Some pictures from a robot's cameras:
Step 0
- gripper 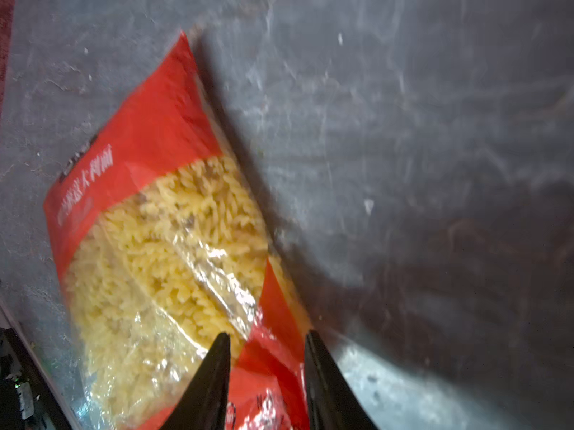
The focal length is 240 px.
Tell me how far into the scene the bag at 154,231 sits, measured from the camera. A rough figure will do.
5 inches
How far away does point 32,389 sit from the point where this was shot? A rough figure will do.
10 inches
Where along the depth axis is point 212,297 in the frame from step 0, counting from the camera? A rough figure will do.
5 inches
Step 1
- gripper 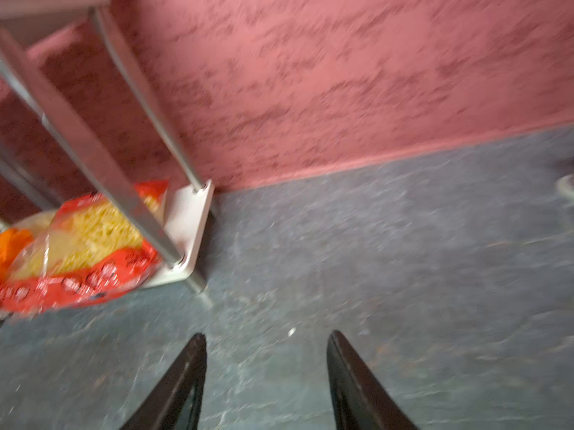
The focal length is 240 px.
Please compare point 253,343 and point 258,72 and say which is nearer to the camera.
point 253,343
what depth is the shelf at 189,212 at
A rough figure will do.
16 inches
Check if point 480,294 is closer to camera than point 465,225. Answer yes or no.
yes
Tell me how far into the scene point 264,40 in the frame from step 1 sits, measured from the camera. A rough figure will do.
14 inches
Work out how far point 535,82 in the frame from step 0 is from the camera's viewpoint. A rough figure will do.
4 inches
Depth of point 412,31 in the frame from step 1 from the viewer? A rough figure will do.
14 inches
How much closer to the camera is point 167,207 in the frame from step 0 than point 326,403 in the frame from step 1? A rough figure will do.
5 inches
